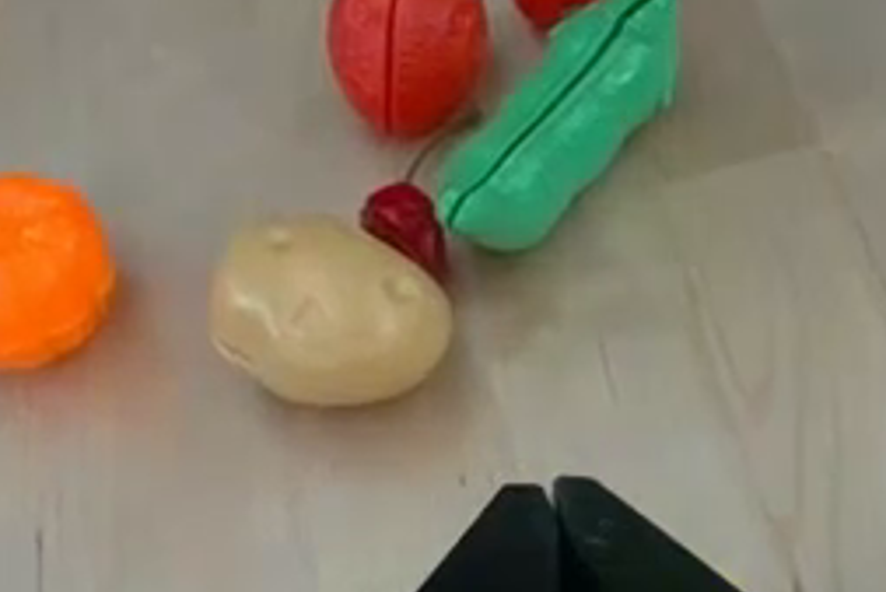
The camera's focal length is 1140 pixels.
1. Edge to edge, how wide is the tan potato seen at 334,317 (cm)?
The real width of the tan potato seen at 334,317 is roughly 5.2 cm.
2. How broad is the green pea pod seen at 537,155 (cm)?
The green pea pod seen at 537,155 is approximately 2.8 cm in width.
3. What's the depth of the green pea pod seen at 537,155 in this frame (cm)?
The estimated depth of the green pea pod seen at 537,155 from the camera is 26.6 cm.
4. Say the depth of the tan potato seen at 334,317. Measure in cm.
The tan potato seen at 334,317 is at a depth of 24.6 cm.
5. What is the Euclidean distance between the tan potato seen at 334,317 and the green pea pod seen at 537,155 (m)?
The tan potato seen at 334,317 and the green pea pod seen at 537,155 are 0.063 m apart.
